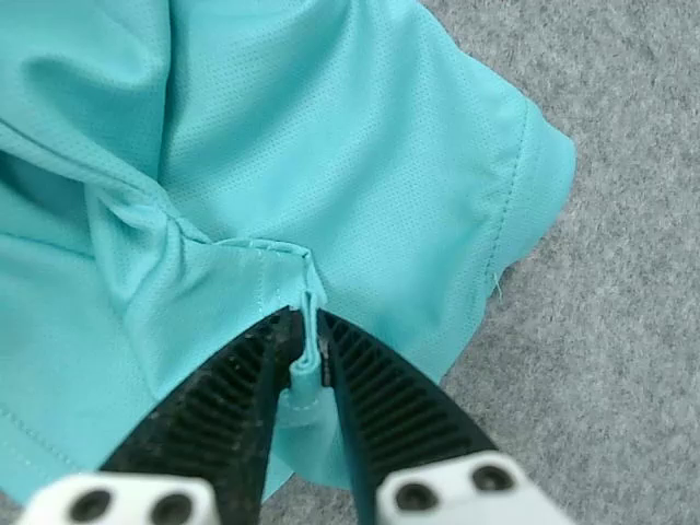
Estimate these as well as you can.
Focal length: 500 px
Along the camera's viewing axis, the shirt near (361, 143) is sixteen centimetres out.
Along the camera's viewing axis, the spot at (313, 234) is sixteen centimetres out.
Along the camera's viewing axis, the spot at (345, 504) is nineteen centimetres out.
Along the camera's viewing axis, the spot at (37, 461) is fourteen centimetres out.
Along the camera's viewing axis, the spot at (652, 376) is twenty-three centimetres out.
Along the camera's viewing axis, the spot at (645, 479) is twenty-three centimetres out.
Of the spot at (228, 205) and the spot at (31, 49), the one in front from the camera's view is the spot at (31, 49).
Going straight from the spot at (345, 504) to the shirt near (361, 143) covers thirteen centimetres.
